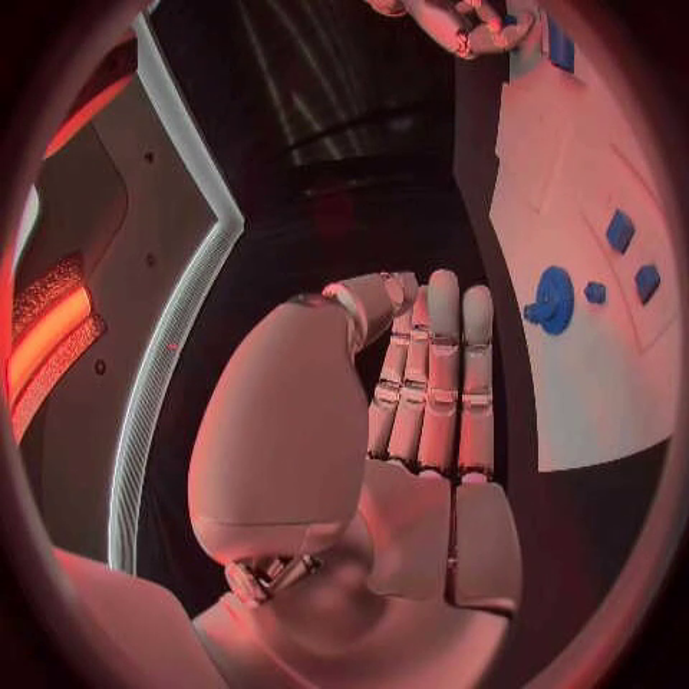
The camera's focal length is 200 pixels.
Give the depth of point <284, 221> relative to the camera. roughly 52.8 inches
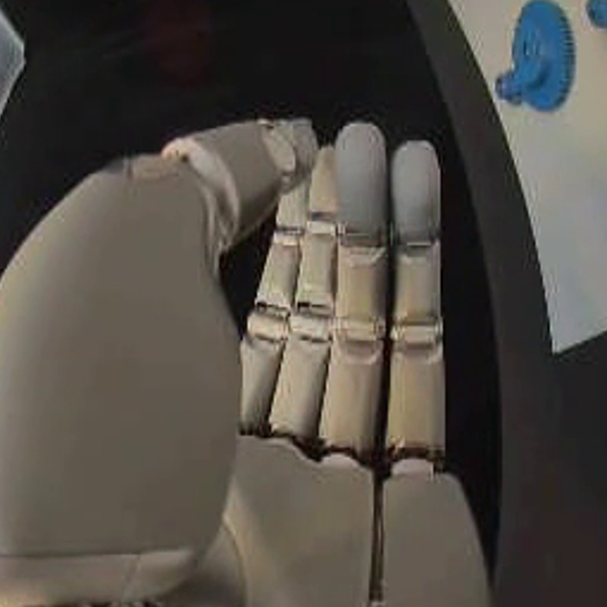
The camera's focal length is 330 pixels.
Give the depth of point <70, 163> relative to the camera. roughly 33.2 inches
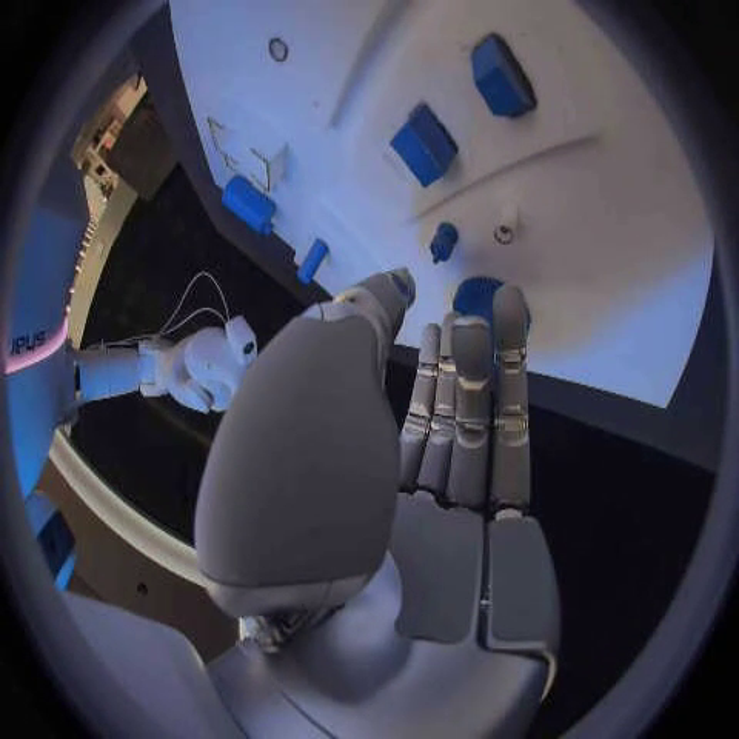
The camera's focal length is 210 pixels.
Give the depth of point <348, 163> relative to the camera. roughly 4.2 inches
